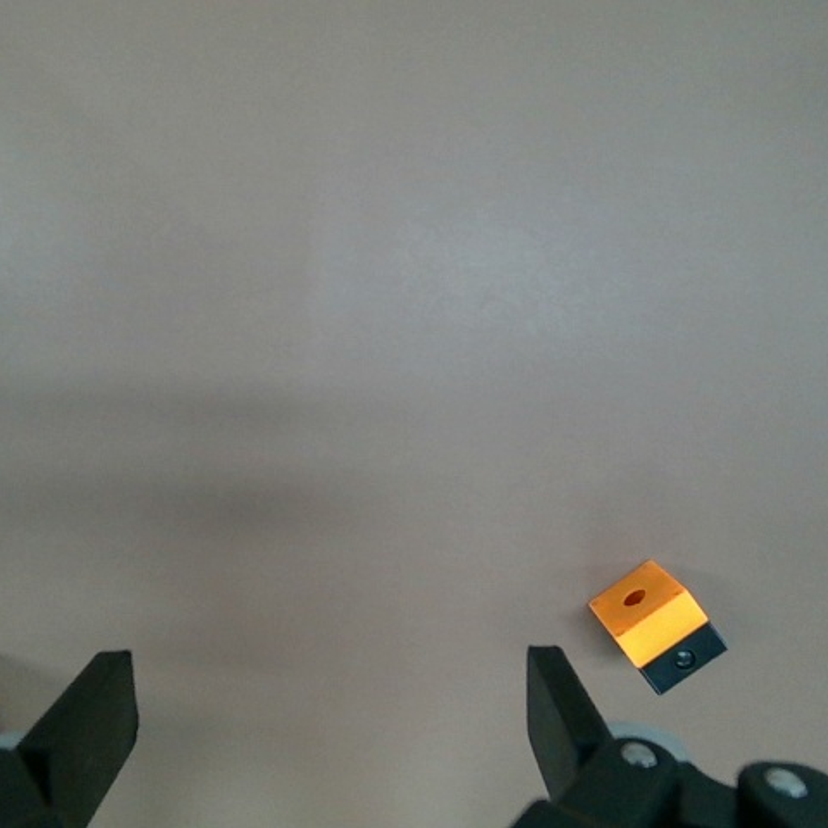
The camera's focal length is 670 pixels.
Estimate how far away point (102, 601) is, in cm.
61.7
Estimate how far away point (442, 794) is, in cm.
64.4
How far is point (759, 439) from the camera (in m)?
0.59
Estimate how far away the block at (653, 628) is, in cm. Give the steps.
Actual span ≈ 7.0 cm
Edge pixels: (624, 651), (693, 599)
Span in the image = √((693 − 624)² + (651 − 599)²) = 86 px
Distance from the camera = focal length × actual span / span in the image = 670 × 7.0 / 86 = 54.5 cm
